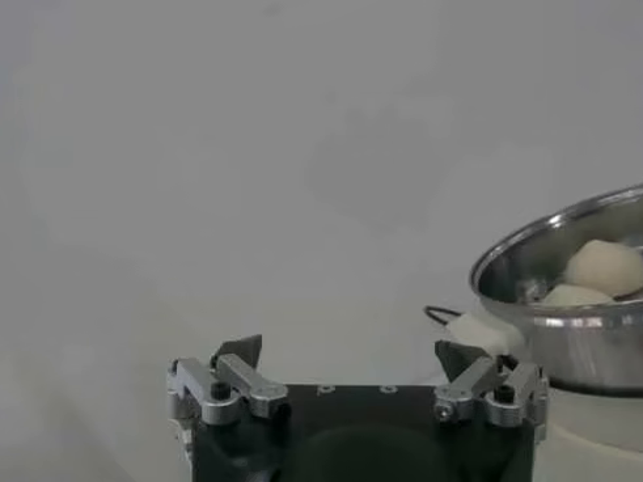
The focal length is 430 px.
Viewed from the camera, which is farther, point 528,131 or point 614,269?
point 528,131

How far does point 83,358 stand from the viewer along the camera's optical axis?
64.7cm

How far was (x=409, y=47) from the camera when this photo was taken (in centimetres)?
62.4

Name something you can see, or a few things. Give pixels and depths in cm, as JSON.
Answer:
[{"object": "steamer", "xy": [639, 328], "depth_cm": 29.6}]

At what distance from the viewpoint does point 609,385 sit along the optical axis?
1.052 feet

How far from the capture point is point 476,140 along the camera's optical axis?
0.65m

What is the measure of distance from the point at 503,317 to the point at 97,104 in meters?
0.59

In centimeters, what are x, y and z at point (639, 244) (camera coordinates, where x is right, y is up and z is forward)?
(35.3, -0.4, 46.8)

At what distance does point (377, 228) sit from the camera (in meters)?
0.66

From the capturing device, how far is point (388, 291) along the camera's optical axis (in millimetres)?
669

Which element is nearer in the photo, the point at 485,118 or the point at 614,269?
the point at 614,269

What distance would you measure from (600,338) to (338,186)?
0.41m

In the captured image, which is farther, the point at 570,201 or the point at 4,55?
the point at 570,201

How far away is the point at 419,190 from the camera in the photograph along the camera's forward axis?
2.143ft

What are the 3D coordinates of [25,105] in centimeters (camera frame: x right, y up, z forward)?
(-41.5, 19.0, 60.4)

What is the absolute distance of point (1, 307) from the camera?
2.067 ft

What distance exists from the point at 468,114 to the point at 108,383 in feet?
2.23

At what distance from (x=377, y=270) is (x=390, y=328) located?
95 mm
